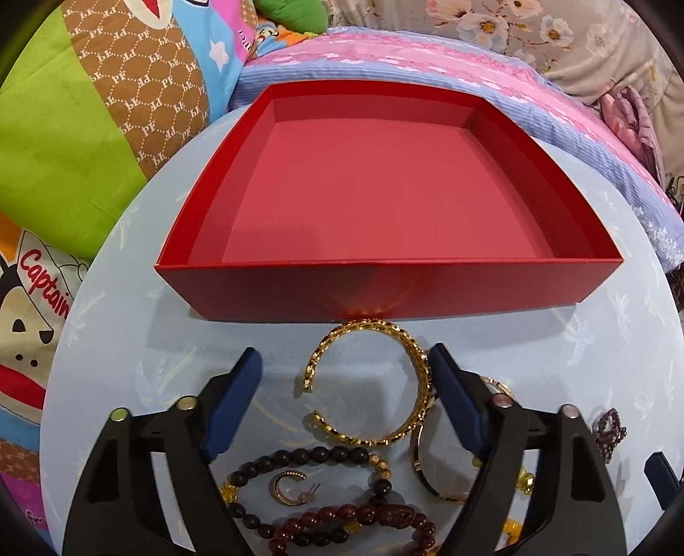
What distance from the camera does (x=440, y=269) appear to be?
0.288 feet

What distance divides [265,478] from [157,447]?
0.05 metres

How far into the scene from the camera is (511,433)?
0.05 metres

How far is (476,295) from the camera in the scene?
4.21 inches

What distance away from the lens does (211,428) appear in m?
0.06

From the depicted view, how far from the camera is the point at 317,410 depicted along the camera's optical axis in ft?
0.34

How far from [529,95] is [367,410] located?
25.35 inches

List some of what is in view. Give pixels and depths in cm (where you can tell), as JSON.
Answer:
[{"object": "small gold hoop earring", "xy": [287, 488]}, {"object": "thin gold bangle", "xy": [417, 462]}, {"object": "gold open cuff bangle", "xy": [421, 377]}, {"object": "round light-blue table", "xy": [128, 351], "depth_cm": 11.4}, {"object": "empty red box", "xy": [385, 291], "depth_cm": 10.2}]

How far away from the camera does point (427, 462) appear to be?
0.09m

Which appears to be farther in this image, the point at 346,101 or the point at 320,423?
the point at 346,101

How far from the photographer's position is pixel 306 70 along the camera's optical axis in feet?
1.02

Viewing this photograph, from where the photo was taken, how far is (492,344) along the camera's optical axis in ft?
0.39

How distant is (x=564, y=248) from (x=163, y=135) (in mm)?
394

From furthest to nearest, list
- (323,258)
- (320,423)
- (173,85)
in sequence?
1. (173,85)
2. (323,258)
3. (320,423)

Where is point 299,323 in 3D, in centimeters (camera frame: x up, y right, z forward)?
(-2.2, -2.1, 12.7)

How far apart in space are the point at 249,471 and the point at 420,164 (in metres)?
0.24

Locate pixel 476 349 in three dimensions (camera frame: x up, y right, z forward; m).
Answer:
(-0.036, 0.068, 0.118)

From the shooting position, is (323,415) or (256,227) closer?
(323,415)
